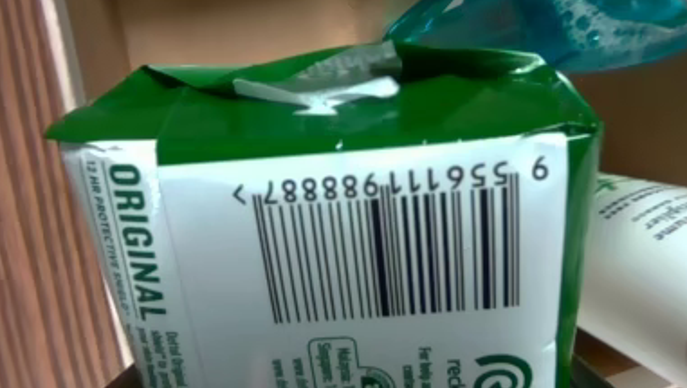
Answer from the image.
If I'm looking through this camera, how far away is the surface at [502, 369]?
Close to 6.3 cm.
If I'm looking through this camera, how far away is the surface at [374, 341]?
Close to 6.3 cm.
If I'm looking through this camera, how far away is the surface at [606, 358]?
Close to 17.0 cm.
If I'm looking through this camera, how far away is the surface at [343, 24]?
Close to 23.2 cm.
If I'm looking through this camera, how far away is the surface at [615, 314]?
Close to 14.0 cm.
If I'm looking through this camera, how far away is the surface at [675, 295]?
Close to 12.3 cm.
